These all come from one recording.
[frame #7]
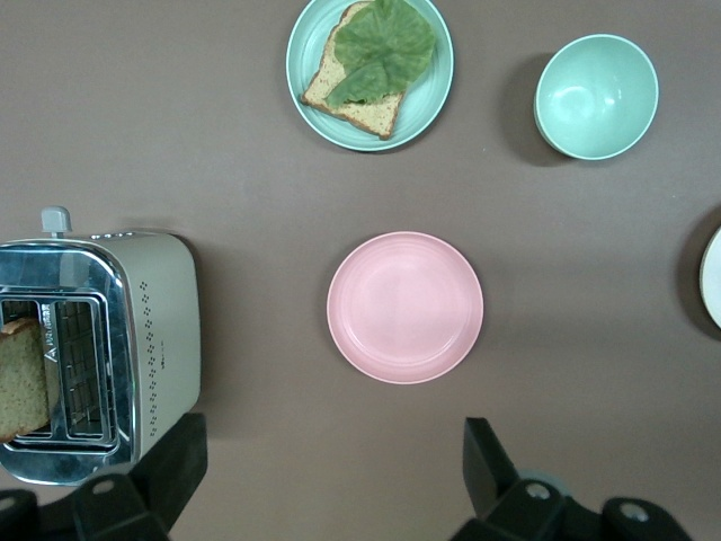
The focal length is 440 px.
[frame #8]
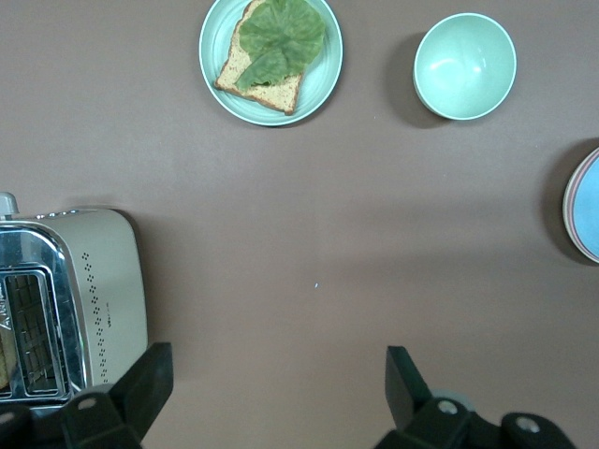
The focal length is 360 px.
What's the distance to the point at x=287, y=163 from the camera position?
About 543mm.

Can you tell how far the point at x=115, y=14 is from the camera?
About 514mm.

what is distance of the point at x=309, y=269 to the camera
About 564mm.

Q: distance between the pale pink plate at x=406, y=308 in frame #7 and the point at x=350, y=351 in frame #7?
About 92mm.

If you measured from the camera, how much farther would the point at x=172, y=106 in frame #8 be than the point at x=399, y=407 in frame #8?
About 403mm.

